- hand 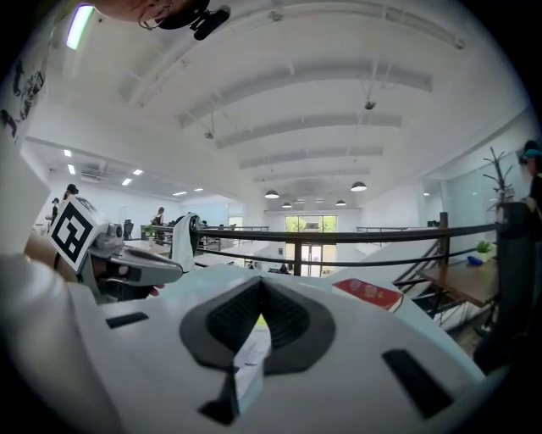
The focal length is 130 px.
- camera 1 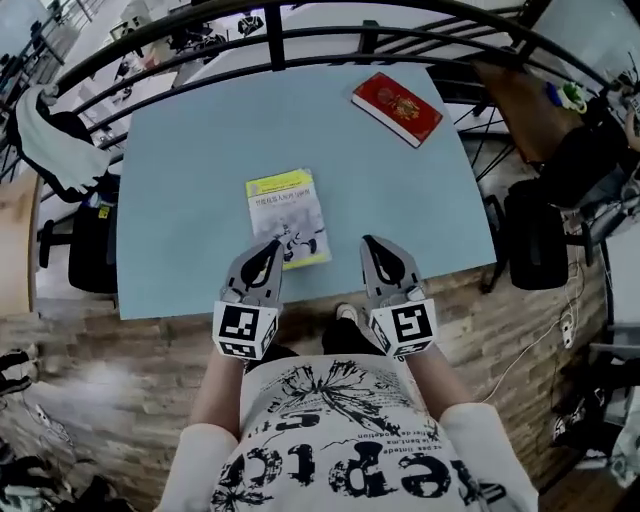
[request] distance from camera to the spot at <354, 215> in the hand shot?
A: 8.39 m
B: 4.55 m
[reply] B
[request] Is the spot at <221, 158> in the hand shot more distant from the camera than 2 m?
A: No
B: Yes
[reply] B
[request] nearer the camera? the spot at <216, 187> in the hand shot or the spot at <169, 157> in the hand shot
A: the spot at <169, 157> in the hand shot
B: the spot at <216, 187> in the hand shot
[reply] A
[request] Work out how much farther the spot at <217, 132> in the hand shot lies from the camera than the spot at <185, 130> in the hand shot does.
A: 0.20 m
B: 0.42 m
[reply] B
